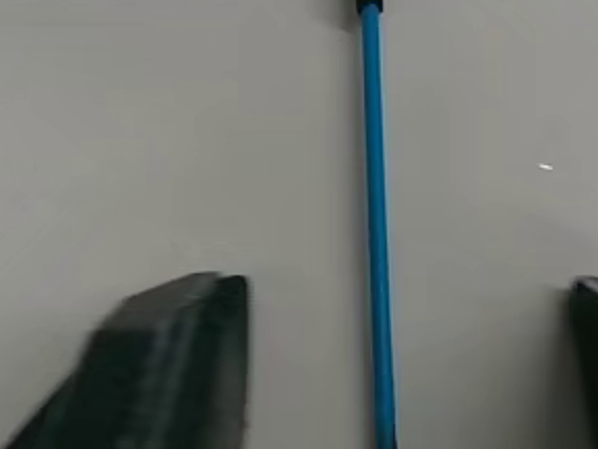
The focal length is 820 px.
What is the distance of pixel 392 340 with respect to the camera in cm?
9.9

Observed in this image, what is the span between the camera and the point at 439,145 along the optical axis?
0.10 m

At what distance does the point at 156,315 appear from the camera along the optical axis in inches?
2.95

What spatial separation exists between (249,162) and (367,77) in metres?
0.02

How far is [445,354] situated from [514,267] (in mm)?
14

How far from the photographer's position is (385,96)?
10.7cm

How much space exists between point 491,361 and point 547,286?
12 mm

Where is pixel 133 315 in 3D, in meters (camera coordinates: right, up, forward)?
(-0.015, -0.008, 0.075)

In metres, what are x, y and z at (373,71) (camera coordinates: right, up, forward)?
(0.010, 0.020, 0.106)

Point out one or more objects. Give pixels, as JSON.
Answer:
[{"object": "net", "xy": [375, 216]}]

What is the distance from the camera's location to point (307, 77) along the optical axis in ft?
0.35

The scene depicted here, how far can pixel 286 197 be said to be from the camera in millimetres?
104

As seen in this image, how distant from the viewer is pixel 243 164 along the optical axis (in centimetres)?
10.5

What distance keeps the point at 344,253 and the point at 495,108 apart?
0.092 ft

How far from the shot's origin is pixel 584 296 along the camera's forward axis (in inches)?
3.31
